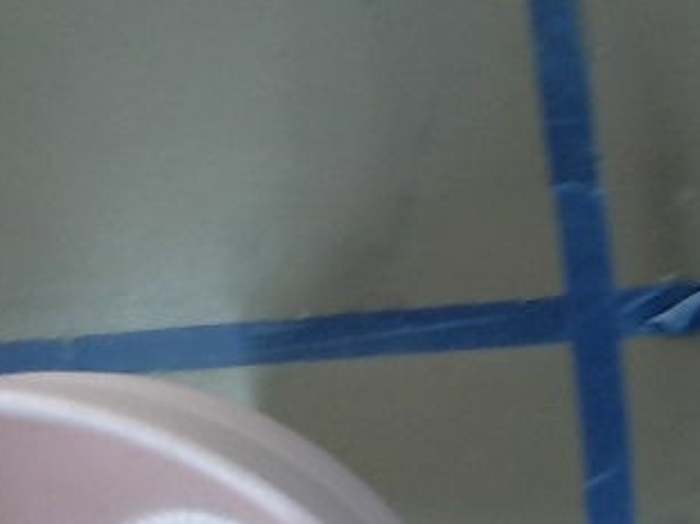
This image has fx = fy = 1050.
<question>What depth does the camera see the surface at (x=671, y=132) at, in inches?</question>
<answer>roughly 7.8 in</answer>
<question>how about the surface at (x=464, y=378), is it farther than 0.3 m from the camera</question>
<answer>nope</answer>
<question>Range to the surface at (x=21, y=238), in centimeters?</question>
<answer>roughly 24.0 cm</answer>
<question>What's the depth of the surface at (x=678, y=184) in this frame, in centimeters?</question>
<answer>roughly 20.0 cm</answer>
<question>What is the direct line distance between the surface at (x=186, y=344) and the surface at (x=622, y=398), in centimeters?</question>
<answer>roughly 9.5 cm</answer>
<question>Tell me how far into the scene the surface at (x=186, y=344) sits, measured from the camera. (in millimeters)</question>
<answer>roughly 233 mm</answer>
